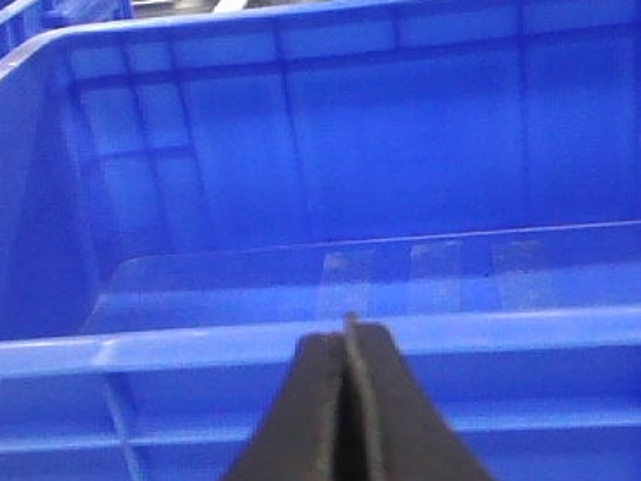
Along the camera's depth axis, how much farther is pixel (85, 158) than pixel (499, 385)? 30.2 centimeters
closer one? pixel (554, 225) / pixel (578, 439) pixel (578, 439)
From where this photo was taken, how far away is pixel (376, 244)? 53.9 centimeters
Pixel (195, 208) is how far from the camera? 54.4 centimeters
How far away does pixel (538, 201) sit from the point where this was shot? 51.6 centimeters
